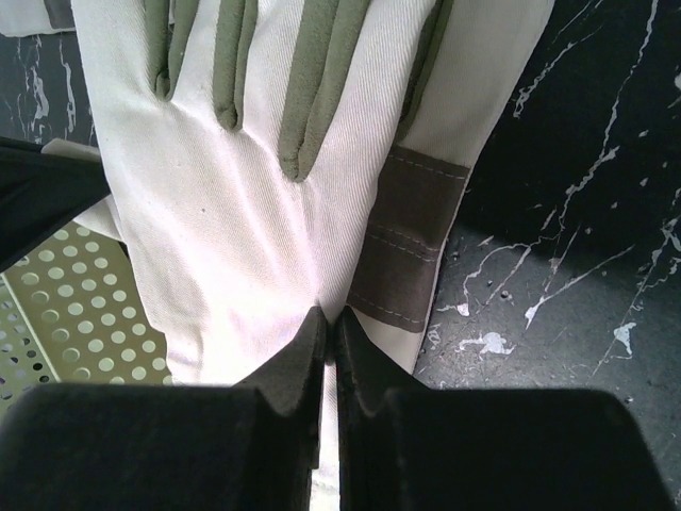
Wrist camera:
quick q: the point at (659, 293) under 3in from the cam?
no
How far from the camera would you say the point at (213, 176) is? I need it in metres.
0.158m
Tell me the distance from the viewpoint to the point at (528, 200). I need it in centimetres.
15.2cm
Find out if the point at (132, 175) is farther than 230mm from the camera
no
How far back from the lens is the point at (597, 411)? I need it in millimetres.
32mm
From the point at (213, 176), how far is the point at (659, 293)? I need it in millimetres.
160mm
